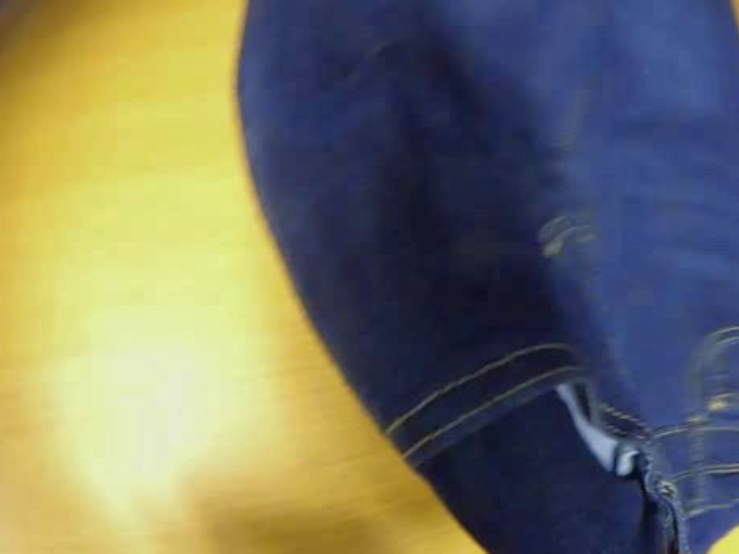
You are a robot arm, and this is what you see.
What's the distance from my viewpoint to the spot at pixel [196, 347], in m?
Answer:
Roughly 0.19 metres.
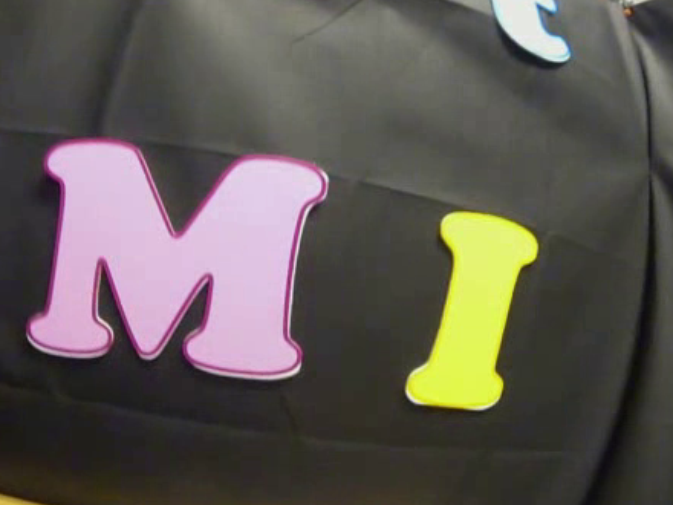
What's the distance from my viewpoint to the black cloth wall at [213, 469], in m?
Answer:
Roughly 0.61 metres.
